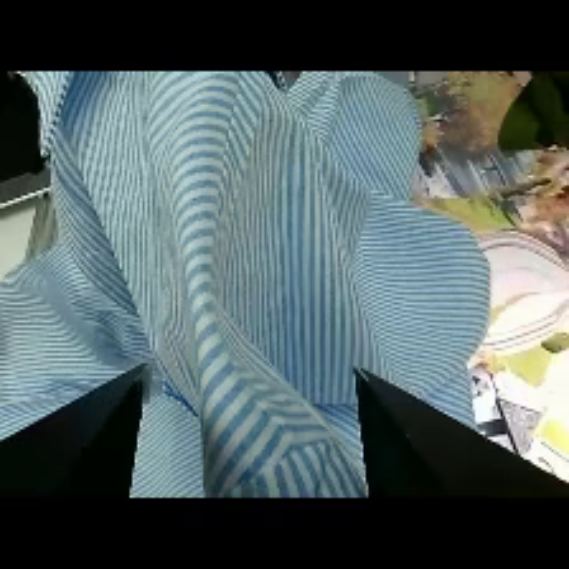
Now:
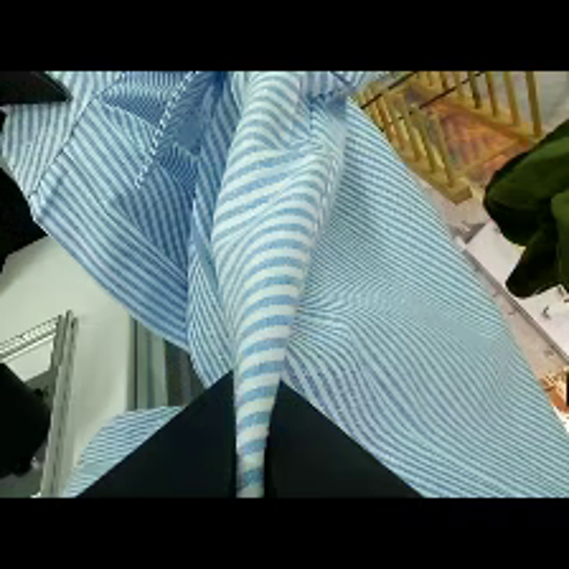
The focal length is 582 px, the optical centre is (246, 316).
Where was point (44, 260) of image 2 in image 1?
out of view
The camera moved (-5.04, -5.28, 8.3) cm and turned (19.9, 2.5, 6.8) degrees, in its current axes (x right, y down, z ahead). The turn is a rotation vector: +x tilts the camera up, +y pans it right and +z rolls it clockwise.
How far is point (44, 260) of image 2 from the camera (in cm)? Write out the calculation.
Same point in image 1: out of view, so can't triangulate
Depth ≈ 108.0 cm
